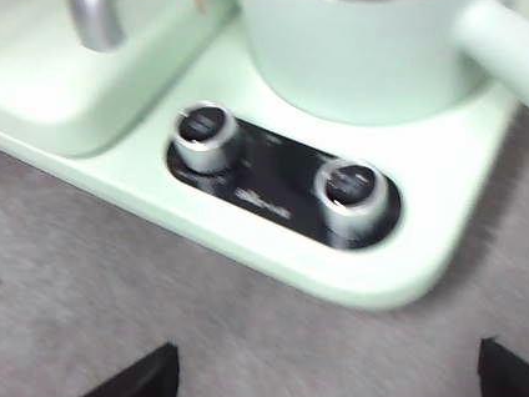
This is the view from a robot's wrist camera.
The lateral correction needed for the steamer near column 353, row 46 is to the right.
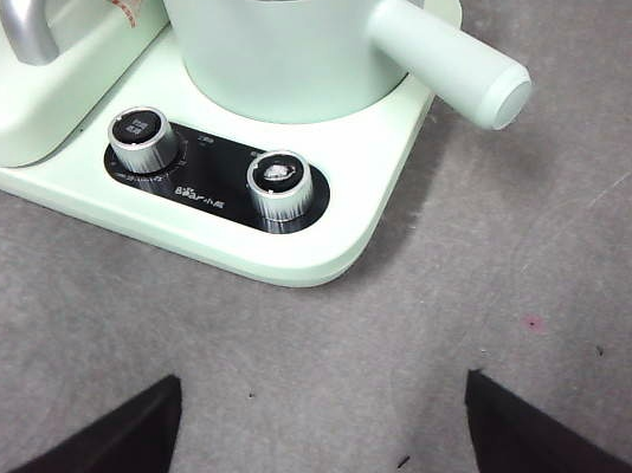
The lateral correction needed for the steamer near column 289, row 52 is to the left.
